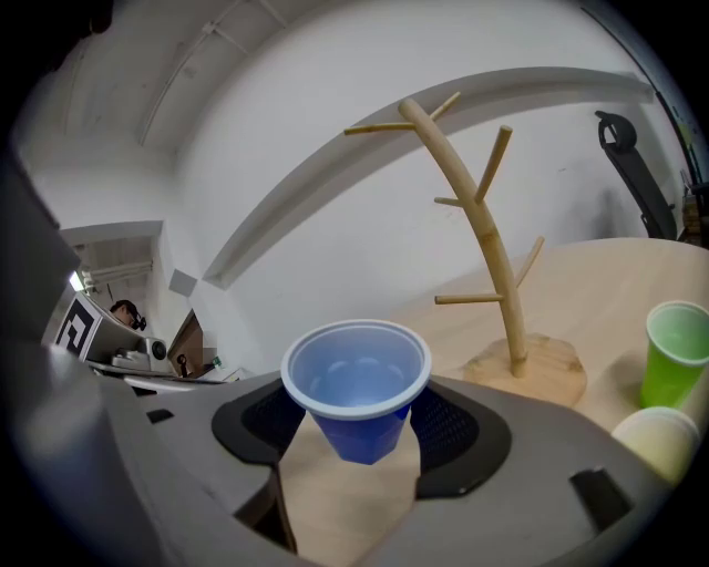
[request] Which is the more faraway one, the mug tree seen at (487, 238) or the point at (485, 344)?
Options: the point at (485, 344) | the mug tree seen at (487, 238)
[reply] the point at (485, 344)
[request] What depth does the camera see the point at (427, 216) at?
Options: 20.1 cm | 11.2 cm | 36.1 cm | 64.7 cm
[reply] 64.7 cm
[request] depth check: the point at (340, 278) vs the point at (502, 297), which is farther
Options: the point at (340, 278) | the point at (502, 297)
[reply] the point at (340, 278)
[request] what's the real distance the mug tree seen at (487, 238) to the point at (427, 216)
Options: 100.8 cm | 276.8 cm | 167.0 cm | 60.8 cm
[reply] 60.8 cm
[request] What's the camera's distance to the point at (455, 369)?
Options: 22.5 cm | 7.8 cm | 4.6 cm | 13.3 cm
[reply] 22.5 cm
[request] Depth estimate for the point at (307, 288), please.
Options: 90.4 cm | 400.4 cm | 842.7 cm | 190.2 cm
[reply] 90.4 cm
